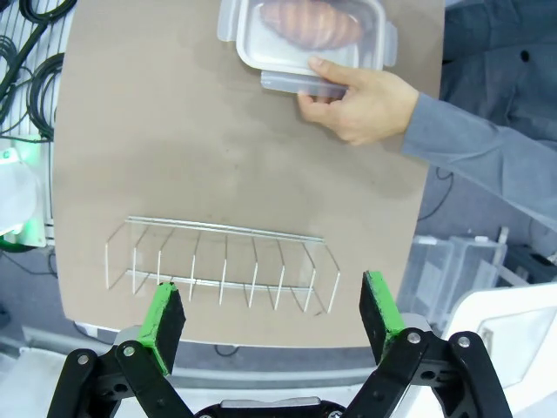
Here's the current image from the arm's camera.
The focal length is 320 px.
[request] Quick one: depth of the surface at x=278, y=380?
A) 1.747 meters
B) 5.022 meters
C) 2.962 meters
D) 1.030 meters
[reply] A
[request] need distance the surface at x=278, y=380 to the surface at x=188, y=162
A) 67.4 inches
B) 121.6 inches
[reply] A
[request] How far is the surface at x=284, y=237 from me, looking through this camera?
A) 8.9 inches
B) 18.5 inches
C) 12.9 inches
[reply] B
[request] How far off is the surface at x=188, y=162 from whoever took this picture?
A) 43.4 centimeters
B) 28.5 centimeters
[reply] A
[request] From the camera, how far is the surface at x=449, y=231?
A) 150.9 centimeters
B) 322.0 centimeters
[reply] A
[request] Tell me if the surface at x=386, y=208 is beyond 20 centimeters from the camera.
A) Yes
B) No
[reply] A
